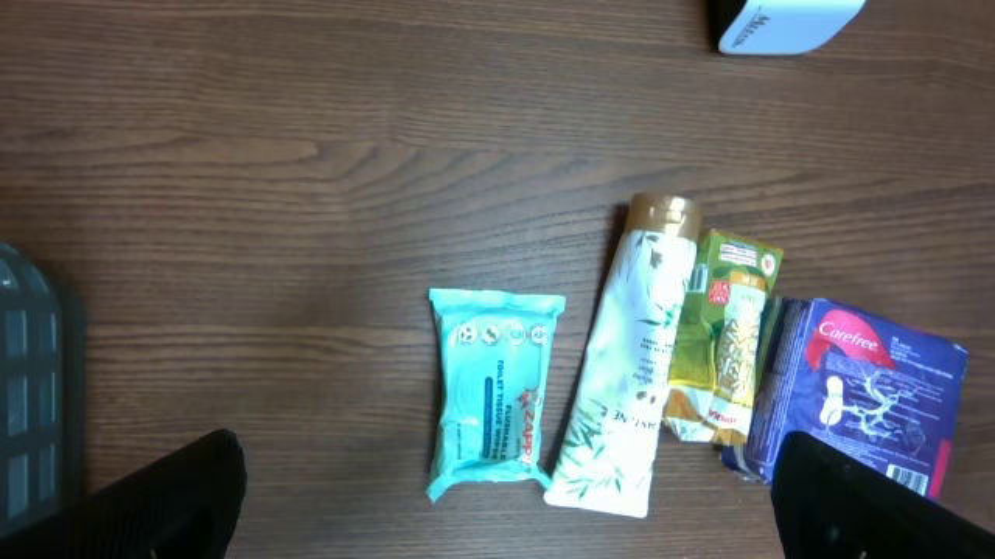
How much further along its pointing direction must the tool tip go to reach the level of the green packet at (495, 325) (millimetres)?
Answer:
205 millimetres
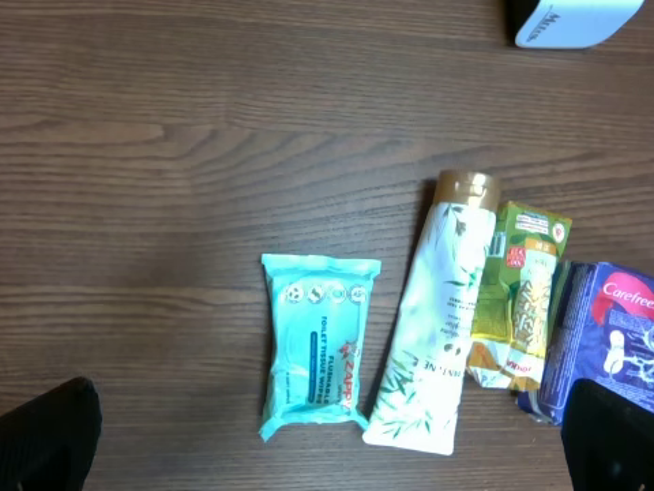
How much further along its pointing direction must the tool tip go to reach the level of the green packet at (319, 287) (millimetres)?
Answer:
204 millimetres
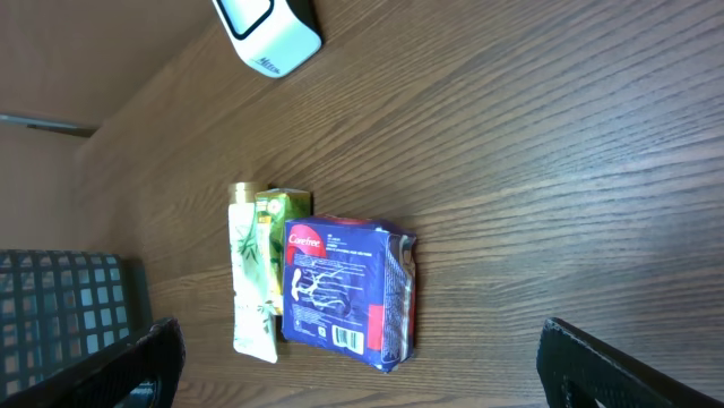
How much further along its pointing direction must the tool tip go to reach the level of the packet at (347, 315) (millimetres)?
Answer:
173 millimetres
